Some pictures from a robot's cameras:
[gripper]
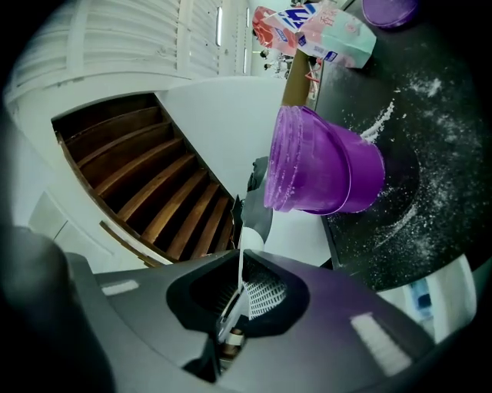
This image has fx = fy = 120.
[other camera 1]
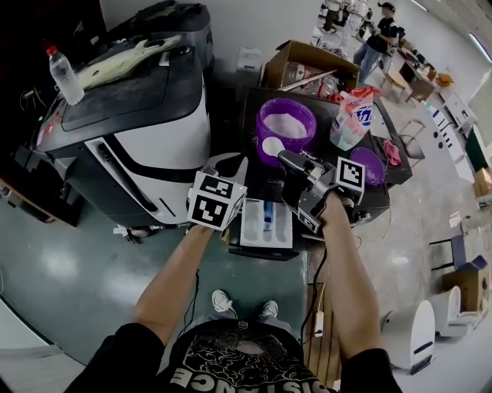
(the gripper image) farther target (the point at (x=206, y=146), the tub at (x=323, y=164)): the point at (x=206, y=146)
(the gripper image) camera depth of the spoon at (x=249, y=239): 0.12 m
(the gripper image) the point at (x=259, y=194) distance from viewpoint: 0.58 m
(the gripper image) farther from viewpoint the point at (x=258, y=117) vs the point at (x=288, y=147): the point at (x=258, y=117)
